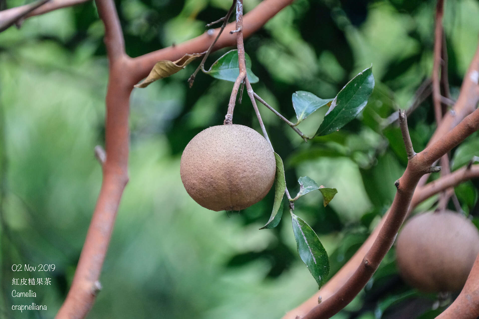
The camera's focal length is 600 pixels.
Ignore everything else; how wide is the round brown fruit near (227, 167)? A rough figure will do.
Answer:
I'd estimate 84 millimeters.
